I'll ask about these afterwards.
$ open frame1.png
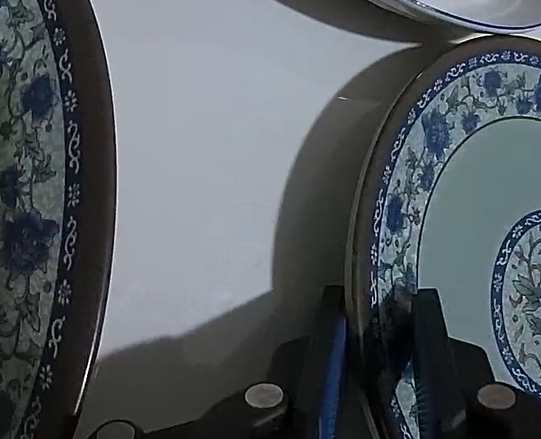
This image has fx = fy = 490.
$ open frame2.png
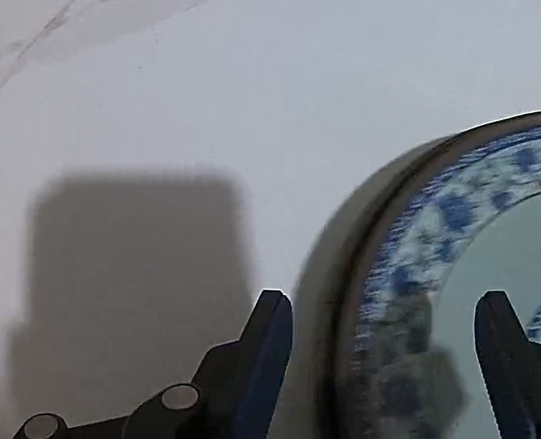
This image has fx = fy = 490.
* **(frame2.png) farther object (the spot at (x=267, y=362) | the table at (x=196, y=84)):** The table at (x=196, y=84).
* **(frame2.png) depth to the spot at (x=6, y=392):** 16.9 centimetres.
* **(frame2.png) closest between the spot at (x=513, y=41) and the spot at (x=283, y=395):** The spot at (x=283, y=395).
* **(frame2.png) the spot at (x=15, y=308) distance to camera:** 18.5 centimetres.
